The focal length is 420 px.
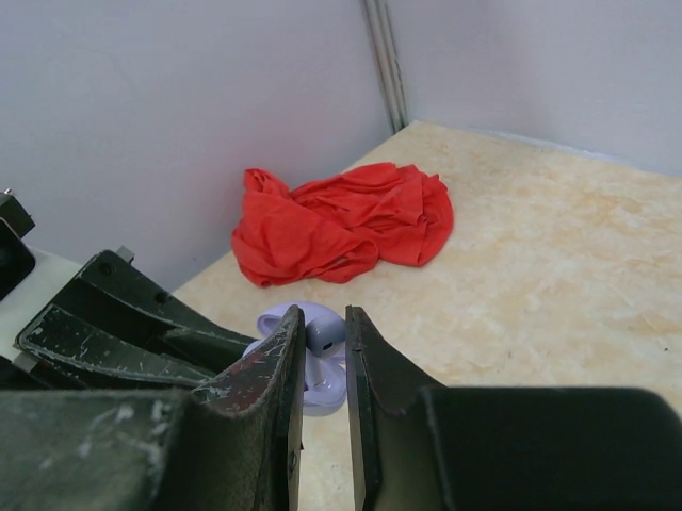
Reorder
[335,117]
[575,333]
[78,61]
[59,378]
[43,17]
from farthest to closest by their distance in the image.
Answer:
[335,117] > [78,61] > [43,17] > [575,333] > [59,378]

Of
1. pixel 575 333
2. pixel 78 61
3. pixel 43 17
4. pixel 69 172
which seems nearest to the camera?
pixel 575 333

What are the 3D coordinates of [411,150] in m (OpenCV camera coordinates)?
(0.137, -0.209, 0.806)

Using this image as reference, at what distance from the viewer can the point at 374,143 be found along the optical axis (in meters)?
0.905

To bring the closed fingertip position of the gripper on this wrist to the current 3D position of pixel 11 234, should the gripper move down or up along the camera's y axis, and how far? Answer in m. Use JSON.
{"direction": "up", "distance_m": 0.032}

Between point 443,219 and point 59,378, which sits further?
point 443,219

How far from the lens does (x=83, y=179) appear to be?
1.948ft

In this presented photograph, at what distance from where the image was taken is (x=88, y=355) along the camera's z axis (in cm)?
19.5

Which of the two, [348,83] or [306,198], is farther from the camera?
[348,83]

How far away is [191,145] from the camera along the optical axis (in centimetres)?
66.9

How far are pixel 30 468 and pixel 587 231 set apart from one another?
0.609 meters

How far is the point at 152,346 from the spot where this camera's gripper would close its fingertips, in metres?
0.130

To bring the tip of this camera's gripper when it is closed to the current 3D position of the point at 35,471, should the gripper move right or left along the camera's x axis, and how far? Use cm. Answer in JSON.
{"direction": "left", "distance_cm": 1.8}

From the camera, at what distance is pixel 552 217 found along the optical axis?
0.568m

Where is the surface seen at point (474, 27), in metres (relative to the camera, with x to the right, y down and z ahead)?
(0.214, -0.370, 0.660)

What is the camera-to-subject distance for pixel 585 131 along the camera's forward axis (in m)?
0.626

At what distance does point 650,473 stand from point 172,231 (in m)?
0.741

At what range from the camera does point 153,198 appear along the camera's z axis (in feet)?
2.177

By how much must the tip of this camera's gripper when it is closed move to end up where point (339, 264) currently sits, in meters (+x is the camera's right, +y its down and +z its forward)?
(0.002, -0.012, 0.456)

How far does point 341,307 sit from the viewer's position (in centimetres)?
56.1

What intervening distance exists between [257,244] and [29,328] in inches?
17.66

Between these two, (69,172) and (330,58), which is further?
(330,58)

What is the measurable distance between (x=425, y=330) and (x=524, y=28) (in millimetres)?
463

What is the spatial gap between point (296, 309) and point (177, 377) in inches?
3.56

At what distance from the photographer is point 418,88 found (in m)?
0.842

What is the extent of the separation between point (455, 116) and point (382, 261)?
38.6 centimetres

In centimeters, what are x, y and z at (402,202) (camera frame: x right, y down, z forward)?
(9.4, -8.6, 64.2)
